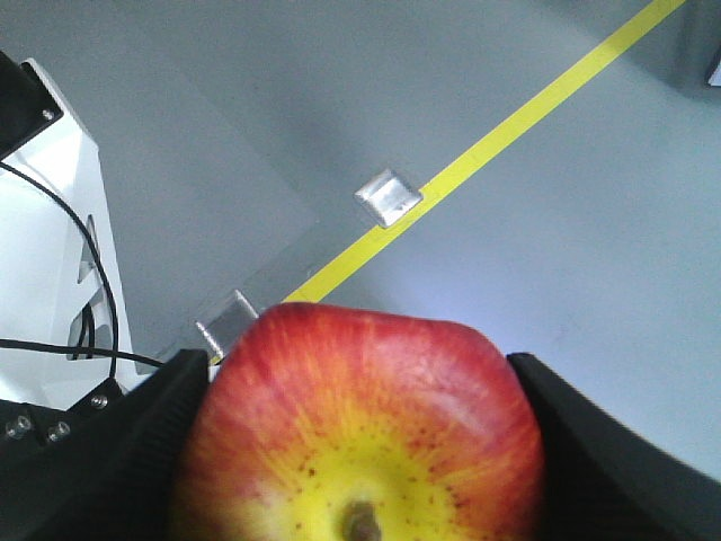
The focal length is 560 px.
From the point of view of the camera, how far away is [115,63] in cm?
156.3

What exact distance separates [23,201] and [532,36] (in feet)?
4.084

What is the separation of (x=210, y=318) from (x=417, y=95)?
71.3 cm

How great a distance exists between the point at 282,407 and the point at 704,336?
44.64 inches

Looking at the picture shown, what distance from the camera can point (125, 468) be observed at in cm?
7.6

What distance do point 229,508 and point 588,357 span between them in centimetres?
105.4

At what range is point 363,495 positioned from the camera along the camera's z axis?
0.093 metres

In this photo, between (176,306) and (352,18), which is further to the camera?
(352,18)

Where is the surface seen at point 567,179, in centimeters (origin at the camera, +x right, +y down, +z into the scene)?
(44.7, -15.2, 119.3)

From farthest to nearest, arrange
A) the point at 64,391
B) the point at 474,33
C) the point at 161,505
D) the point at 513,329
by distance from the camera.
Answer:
the point at 474,33 → the point at 513,329 → the point at 64,391 → the point at 161,505

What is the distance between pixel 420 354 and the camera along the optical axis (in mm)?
100

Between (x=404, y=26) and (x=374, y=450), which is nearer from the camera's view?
(x=374, y=450)

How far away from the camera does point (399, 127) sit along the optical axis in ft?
4.327

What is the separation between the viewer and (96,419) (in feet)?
0.286

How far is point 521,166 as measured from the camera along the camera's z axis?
1.225m

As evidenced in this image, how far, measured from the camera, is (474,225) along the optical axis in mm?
1179

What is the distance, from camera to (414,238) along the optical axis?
1.187m

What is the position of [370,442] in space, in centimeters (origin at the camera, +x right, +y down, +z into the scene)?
(0.2, 3.2, 9.4)

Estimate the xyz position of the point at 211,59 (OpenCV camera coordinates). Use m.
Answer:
(-0.395, -0.518, 1.514)

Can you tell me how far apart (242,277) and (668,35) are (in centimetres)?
113.3

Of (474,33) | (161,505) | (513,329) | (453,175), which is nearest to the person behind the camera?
(161,505)

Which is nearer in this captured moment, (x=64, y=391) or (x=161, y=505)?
(x=161, y=505)

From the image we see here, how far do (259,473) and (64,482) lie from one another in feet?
0.098
